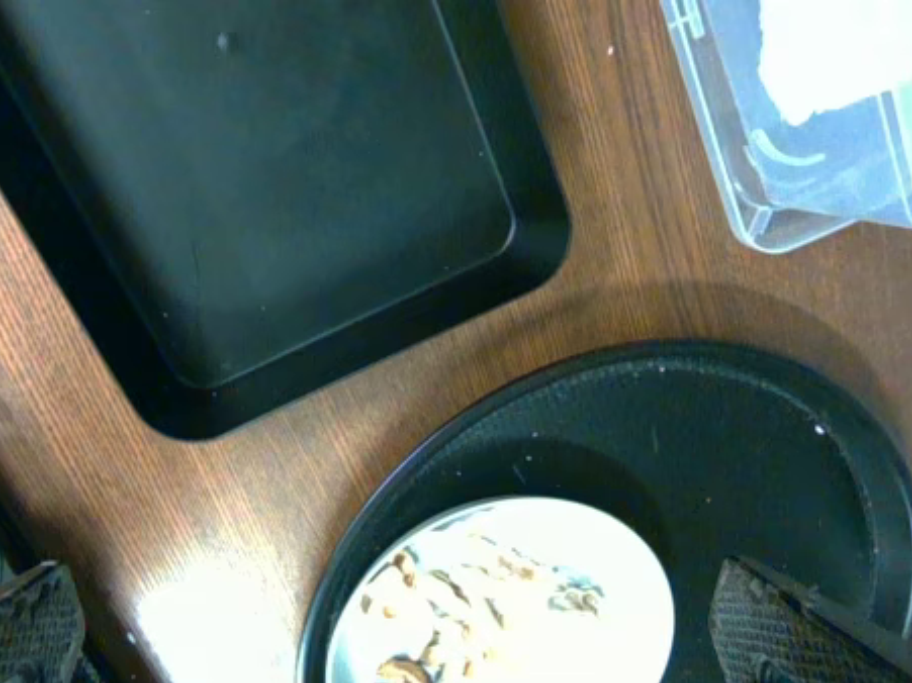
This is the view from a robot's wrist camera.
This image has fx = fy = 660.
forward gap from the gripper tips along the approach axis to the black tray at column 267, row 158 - 21 cm.
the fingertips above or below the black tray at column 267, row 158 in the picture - Below.
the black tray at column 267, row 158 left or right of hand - Left.
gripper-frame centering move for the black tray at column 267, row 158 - Left: 6 cm; up: 3 cm.
